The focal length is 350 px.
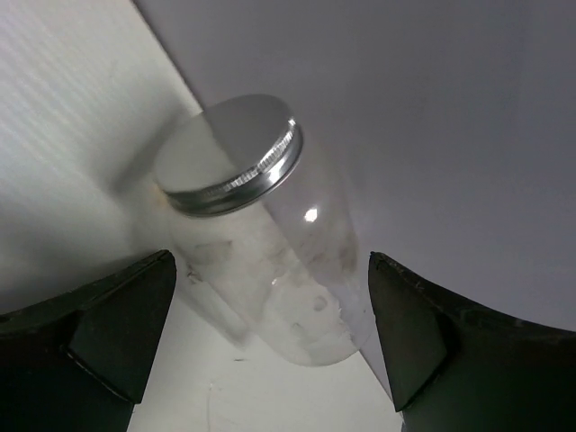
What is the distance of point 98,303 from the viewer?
0.295 feet

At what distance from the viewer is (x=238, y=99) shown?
131 millimetres

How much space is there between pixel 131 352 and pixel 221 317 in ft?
0.240

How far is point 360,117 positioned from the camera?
13.9 cm

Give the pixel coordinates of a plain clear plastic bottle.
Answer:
[270,243]

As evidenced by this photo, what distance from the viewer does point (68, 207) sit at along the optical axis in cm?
11.3

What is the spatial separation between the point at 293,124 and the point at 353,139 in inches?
1.80

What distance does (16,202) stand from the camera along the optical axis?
101mm

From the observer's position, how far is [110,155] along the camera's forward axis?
12.4cm

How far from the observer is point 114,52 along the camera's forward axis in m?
0.122

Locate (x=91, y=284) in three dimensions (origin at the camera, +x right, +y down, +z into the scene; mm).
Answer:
(-55, 19, 102)

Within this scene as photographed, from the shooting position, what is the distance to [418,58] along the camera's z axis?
0.369 ft

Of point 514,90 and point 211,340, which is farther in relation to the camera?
point 211,340

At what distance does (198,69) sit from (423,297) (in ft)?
0.398

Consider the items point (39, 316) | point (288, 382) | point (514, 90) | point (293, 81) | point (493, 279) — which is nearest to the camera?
point (39, 316)

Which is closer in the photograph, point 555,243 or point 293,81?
point 293,81

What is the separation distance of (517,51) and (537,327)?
0.079 metres

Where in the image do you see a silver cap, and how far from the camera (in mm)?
(230, 153), 109 mm

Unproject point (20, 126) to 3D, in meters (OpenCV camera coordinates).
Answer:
(-0.075, -0.027, 0.100)
